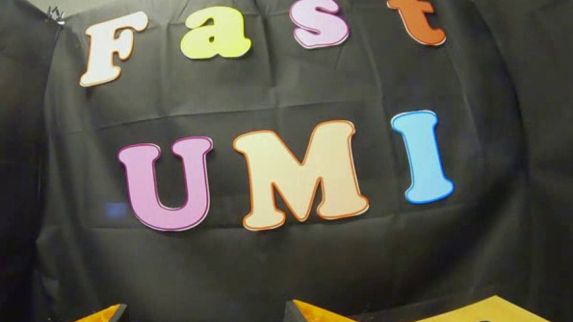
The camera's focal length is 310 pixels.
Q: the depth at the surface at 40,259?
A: Roughly 69.3 cm.
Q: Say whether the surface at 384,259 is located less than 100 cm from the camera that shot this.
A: yes
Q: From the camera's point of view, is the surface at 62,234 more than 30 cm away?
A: yes
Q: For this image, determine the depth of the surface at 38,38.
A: The depth is 77.8 cm.
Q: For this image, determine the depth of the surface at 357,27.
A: Close to 85.2 cm.
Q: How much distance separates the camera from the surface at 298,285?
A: I'd estimate 75.6 cm.
